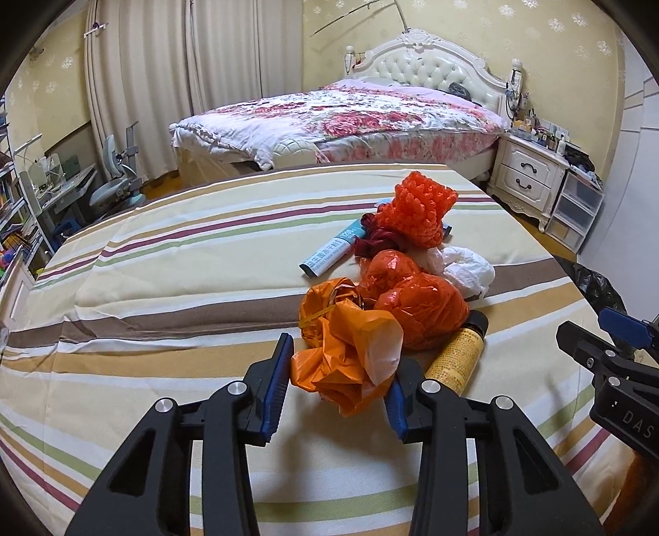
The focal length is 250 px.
Looking at the point at column 320, row 72 and the point at column 311, row 363, the camera sits closer to the point at column 311, row 363.
In camera coordinates, the point at column 241, row 280 has a depth of 19 centimetres.
Between the point at column 429, row 85 and the point at column 366, row 181, the one that lies farther from the camera is the point at column 429, row 85.
The Euclidean distance from the point at column 366, row 181 to the point at column 341, row 66 measures 300 centimetres.
